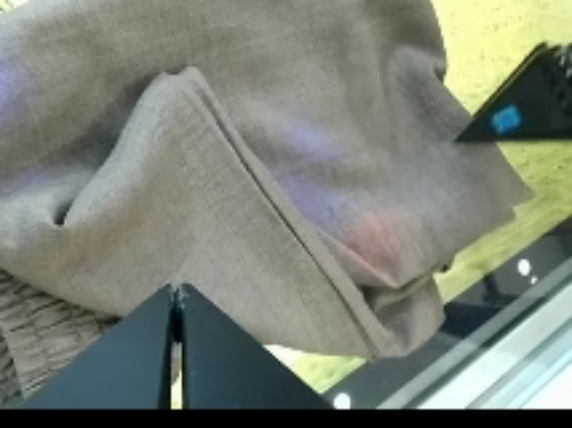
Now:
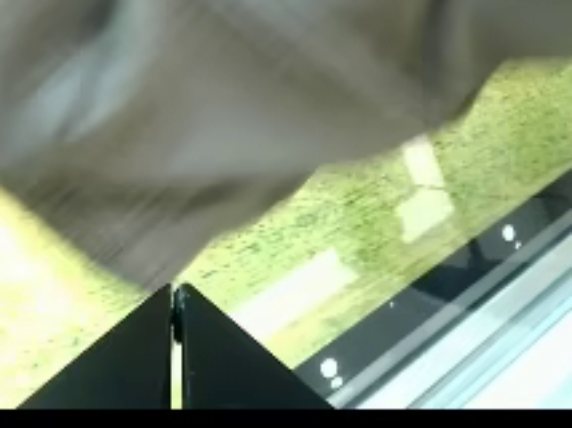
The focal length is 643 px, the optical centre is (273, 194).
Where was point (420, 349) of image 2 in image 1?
[435, 386]
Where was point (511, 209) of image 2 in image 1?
[527, 244]
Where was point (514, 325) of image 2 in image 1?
[530, 362]
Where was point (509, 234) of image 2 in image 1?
[525, 268]
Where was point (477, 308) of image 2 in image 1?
[491, 346]
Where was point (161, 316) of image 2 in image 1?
on the gripper
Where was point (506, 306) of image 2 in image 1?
[522, 342]
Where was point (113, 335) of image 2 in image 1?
on the gripper
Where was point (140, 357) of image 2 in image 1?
on the gripper
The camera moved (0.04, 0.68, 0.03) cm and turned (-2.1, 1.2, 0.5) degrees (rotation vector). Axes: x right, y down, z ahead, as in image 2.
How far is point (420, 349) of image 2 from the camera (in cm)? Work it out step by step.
Same point in image 1: (435, 386)
Lens distortion: small
Corrected for the turn = (435, 386) rotated by (2.1, -1.2, -0.5) degrees = (421, 358)
Disparity in y = 358 − 349 = 9 px, too small to triangulate
Depth by eye ≈ 43.6 cm
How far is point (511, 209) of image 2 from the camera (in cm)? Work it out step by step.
Same point in image 1: (527, 244)
Lens distortion: small
Corrected for the turn = (527, 244) rotated by (2.1, -1.2, -0.5) degrees = (511, 218)
Disparity in y = 218 − 209 = 9 px, too small to triangulate
Depth by eye ≈ 46.7 cm
